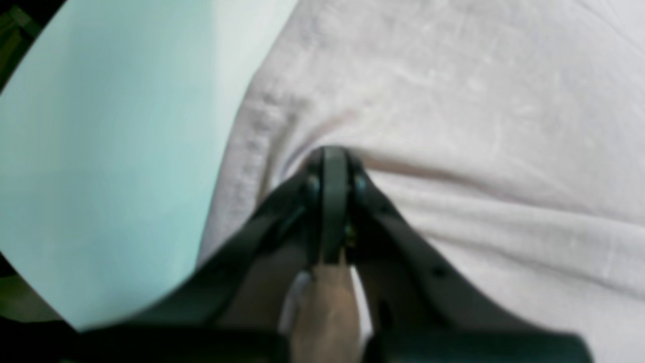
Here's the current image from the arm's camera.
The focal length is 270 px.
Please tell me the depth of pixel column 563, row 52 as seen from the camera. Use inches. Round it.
5 inches
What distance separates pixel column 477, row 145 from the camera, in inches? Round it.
5 inches
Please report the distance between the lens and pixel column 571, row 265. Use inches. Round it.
4 inches
